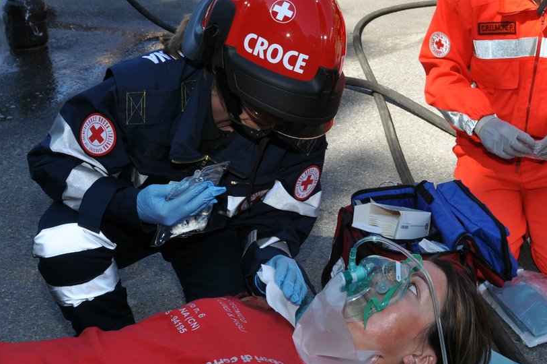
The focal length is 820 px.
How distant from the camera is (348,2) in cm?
789

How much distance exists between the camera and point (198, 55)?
2.39 metres

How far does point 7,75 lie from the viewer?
6.18 m

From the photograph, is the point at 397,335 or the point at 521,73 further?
the point at 521,73

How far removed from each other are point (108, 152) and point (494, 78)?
1778 millimetres

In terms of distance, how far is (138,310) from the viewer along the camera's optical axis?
3313mm

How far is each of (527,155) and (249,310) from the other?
156 centimetres

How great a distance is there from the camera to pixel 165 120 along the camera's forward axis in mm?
2650

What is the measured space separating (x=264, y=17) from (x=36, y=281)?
5.64ft

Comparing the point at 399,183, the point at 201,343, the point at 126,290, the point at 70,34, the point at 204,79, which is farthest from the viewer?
the point at 70,34

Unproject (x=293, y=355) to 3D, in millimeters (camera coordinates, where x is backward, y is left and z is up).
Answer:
(-2134, -54, -440)

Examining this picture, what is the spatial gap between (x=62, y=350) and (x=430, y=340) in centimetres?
100

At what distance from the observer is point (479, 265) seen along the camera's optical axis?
300cm

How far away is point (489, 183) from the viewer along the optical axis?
3613 millimetres

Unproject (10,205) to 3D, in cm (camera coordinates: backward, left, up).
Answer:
(-410, 126, -11)

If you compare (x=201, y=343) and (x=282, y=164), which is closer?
(x=201, y=343)

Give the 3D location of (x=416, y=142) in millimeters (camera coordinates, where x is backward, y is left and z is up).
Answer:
(-4715, -830, 228)

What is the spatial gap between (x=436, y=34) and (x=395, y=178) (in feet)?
3.15

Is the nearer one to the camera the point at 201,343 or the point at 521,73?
the point at 201,343

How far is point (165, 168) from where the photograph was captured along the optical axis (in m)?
2.73

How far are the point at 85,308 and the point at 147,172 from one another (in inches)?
18.3

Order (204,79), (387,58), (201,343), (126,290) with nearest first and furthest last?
1. (201,343)
2. (204,79)
3. (126,290)
4. (387,58)

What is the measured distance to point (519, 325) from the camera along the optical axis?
10.3 ft
